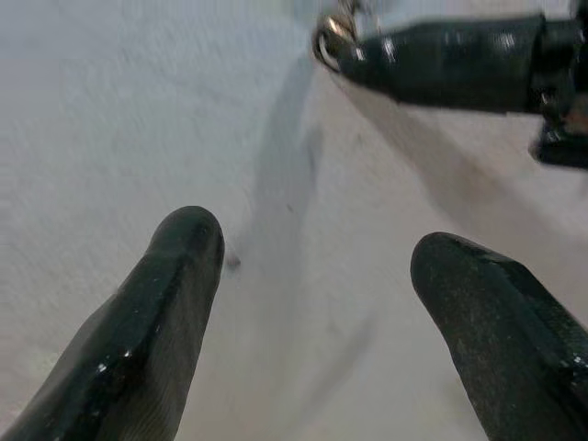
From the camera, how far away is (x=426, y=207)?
20.3cm

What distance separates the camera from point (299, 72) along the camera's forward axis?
0.156 meters

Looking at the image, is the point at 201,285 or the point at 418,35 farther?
the point at 418,35

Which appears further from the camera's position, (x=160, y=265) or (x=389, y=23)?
(x=389, y=23)

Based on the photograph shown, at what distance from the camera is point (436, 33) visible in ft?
0.426

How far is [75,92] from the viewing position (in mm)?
138

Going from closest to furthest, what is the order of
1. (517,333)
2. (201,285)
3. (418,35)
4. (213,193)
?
1. (517,333)
2. (201,285)
3. (418,35)
4. (213,193)

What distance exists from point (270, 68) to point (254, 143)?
3.2 cm

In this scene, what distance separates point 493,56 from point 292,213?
0.104 m

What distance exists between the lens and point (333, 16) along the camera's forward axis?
14.8cm

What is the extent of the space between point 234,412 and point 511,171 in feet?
0.697

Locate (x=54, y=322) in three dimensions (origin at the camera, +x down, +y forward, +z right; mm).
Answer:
(47, 173, -112)

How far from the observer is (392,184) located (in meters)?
0.192

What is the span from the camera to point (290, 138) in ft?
0.551

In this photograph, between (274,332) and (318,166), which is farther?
(274,332)

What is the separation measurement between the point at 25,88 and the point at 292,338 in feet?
0.560

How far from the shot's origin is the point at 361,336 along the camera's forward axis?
231 mm

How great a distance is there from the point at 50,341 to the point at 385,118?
18.8 centimetres

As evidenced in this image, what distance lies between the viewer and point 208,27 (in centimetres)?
14.1

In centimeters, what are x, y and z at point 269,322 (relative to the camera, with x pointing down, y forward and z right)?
(5.7, 20.8, -1.5)

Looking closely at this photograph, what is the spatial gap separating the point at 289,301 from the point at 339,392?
0.085 m

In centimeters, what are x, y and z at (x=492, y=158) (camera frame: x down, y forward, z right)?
(-3.2, 19.9, 10.4)

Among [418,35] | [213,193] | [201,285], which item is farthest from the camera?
[213,193]
